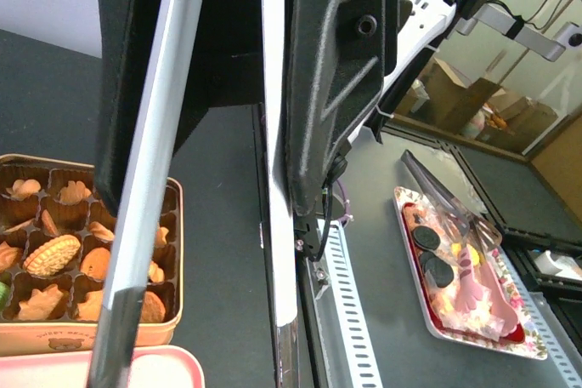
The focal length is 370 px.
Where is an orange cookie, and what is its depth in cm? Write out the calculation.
Position in the image: (52, 255)
Endpoints: (44, 244), (61, 268)
Span in the image = sqrt((61 - 44)^2 + (268 - 244)^2) = 29 px
Real span: about 2.5 cm
Depth = focal length * real span / span in the image = 370 * 2.5 / 29 = 31.9 cm
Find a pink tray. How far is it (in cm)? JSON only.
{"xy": [14, 382], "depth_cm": 28.6}
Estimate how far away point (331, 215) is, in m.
0.572
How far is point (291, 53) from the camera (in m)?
0.087
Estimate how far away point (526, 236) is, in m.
0.734
